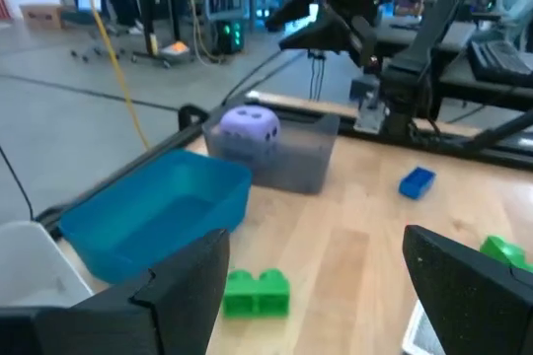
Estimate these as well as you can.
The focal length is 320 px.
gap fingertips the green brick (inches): 8.0
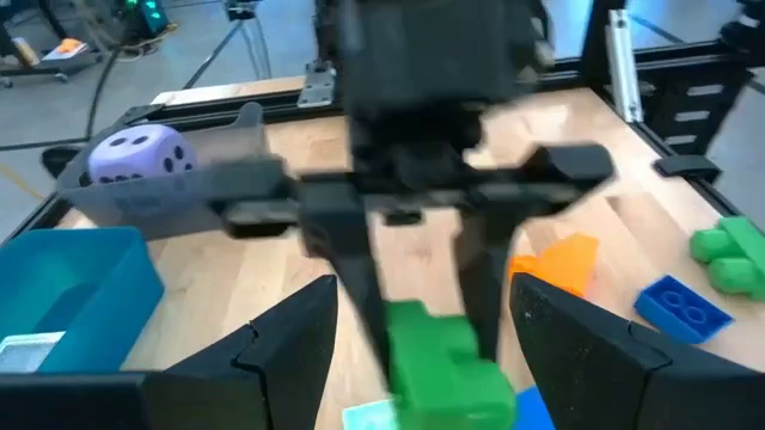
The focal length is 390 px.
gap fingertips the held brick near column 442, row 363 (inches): 1.4
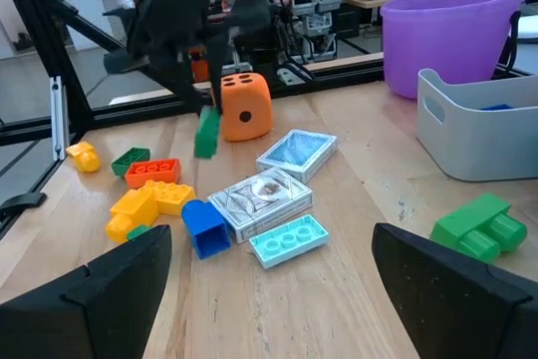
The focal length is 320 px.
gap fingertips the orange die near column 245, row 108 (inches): 14.0
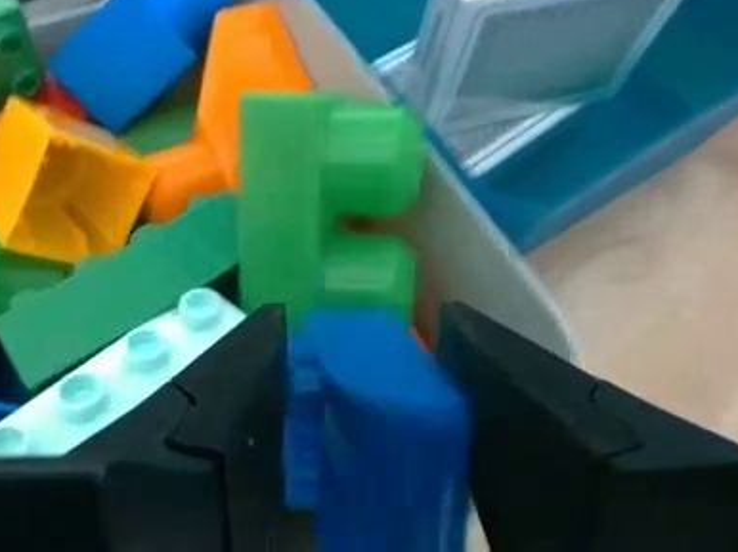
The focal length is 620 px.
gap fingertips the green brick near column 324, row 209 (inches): 1.6
